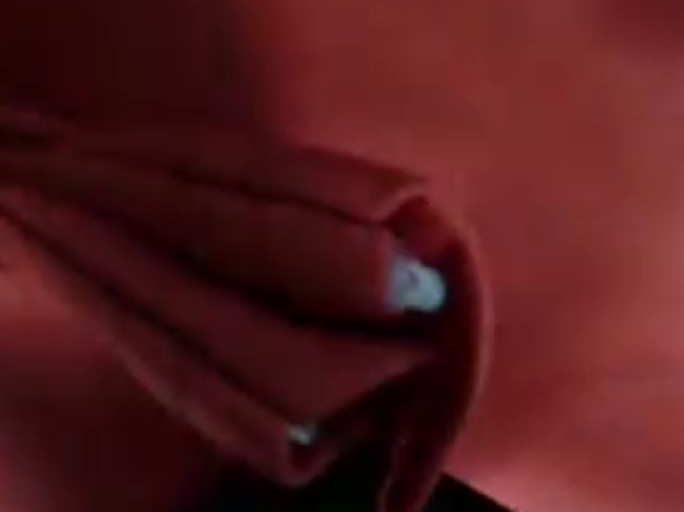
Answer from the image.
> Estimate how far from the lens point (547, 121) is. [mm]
124 mm.
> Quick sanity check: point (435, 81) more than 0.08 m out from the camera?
Yep.
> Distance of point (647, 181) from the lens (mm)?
125 mm.
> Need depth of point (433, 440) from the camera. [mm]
124 mm.
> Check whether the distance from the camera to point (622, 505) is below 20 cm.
Yep.
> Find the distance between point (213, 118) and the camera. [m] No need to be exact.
0.12 m.
